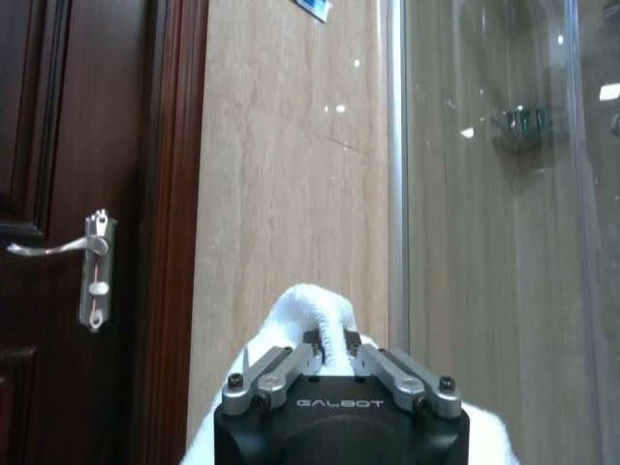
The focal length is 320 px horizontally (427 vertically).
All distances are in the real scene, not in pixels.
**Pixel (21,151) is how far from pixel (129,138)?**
about 0.138 metres

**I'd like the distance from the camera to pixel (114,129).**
about 0.518 metres

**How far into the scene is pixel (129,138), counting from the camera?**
about 0.527 metres

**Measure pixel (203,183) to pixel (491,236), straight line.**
about 1.064 metres

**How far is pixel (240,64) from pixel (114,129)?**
about 0.229 metres

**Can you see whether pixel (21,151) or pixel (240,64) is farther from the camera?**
pixel (240,64)

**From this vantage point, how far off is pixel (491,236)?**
about 1.158 metres

